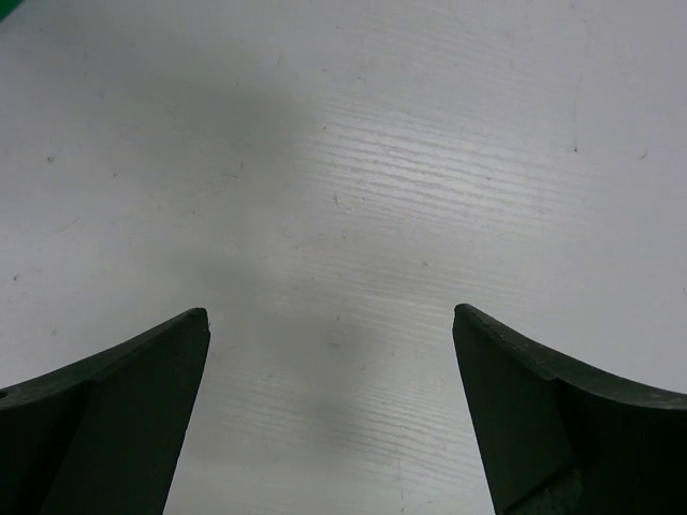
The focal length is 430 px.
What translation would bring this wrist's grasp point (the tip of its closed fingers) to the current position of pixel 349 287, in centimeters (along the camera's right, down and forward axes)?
(0.7, -0.5, 7.3)

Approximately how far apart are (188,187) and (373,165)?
95mm

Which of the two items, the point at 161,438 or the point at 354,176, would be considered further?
the point at 354,176

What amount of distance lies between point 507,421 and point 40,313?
0.753ft

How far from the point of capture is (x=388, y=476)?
22.9 cm

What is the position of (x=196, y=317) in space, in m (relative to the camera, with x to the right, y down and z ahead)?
(-0.049, 0.018, 0.139)

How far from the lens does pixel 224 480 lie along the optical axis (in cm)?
22.6

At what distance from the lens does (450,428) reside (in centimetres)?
22.9

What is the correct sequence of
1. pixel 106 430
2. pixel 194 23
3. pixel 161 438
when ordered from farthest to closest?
1. pixel 194 23
2. pixel 161 438
3. pixel 106 430

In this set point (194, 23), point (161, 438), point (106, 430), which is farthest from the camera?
point (194, 23)

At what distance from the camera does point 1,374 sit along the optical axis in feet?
0.718

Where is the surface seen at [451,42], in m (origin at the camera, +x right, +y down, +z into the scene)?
(0.055, -0.113, 0.217)

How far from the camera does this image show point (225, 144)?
216 millimetres

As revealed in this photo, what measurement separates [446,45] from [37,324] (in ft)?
0.842

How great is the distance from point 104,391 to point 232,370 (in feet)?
0.467

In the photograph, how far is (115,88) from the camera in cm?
21.3

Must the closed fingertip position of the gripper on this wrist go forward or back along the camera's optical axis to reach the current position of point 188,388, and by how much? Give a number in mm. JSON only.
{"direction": "back", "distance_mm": 19}

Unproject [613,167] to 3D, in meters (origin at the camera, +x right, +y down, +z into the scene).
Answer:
(0.143, -0.049, 0.224)

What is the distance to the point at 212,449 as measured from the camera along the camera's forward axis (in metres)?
0.225

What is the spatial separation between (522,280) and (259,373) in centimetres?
14.8

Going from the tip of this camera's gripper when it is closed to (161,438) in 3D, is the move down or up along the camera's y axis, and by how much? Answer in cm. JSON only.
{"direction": "down", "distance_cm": 2.8}

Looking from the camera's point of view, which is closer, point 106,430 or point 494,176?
point 106,430

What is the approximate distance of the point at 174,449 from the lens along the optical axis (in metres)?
0.119

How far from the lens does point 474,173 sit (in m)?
0.221

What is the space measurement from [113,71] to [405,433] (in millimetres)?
242

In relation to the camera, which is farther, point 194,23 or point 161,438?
point 194,23

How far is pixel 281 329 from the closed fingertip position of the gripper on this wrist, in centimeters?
8.1
